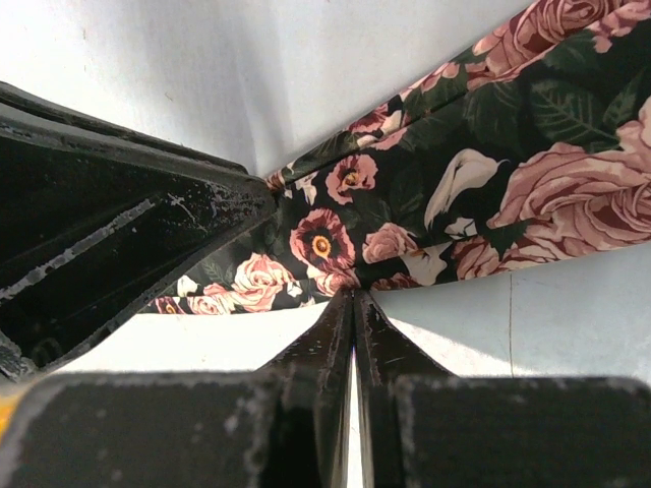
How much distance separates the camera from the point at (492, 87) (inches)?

3.7 in

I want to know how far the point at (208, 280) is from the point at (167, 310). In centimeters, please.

4.9 cm

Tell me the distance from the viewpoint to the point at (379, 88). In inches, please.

4.7 in

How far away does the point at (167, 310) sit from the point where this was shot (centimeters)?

21.3 cm

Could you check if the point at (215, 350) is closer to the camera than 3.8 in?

Nope

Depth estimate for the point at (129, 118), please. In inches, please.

7.7 in

